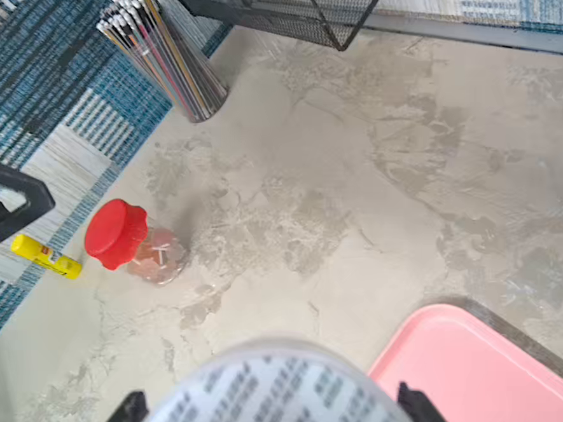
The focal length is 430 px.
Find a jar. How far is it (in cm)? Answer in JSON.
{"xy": [126, 241], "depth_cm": 46.2}
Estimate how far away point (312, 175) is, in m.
0.498
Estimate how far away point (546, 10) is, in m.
0.440
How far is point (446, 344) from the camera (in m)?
0.334
